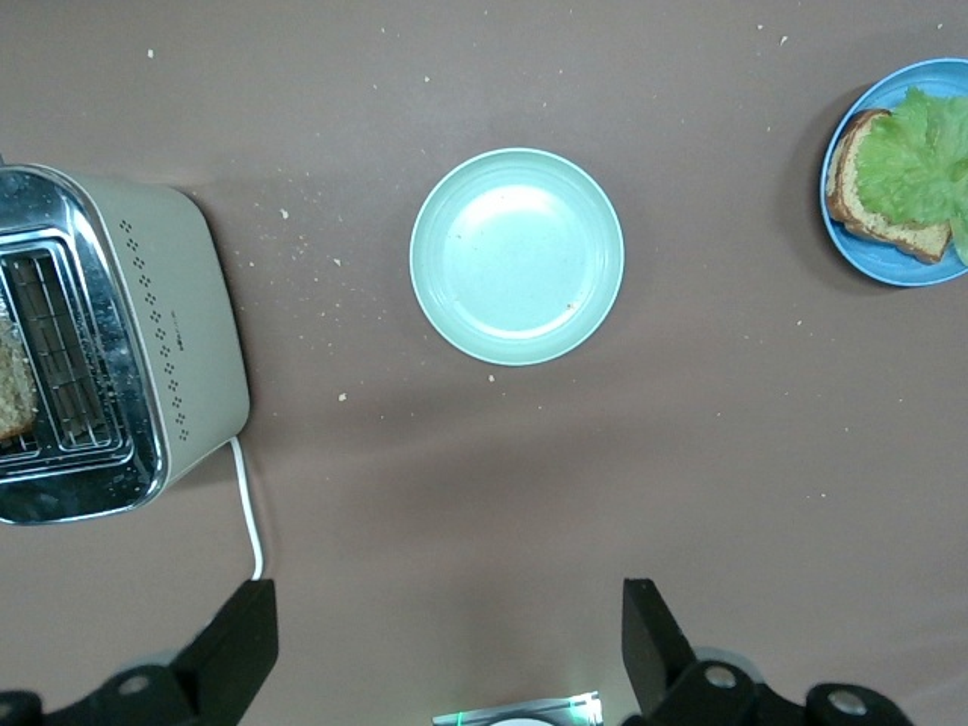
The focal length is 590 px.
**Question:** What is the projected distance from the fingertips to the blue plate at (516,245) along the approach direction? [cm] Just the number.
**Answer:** 40.6

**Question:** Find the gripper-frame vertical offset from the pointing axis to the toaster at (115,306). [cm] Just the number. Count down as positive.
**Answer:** -8.4

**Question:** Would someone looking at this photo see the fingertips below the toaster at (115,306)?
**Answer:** yes

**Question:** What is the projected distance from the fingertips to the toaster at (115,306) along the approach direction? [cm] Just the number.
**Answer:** 23.4

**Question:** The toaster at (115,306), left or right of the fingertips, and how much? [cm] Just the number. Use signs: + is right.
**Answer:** -24.1

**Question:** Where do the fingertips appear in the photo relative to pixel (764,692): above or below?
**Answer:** above

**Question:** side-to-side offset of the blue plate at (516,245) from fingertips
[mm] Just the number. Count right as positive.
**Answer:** 36

